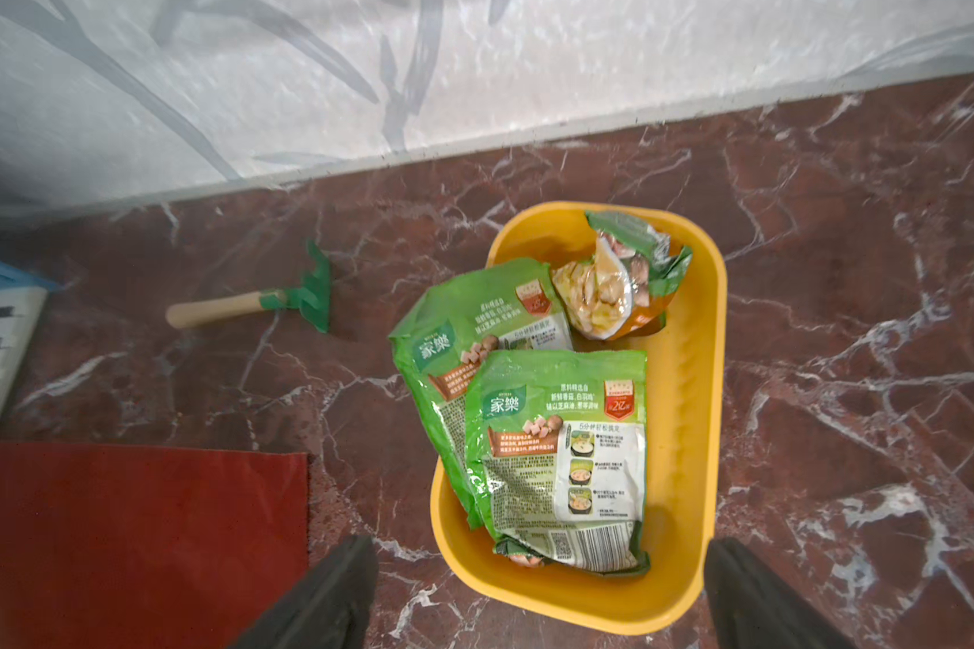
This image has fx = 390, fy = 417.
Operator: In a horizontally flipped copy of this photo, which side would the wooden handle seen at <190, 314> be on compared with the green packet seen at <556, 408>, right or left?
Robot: right
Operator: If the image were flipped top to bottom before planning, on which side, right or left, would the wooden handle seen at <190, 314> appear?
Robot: left
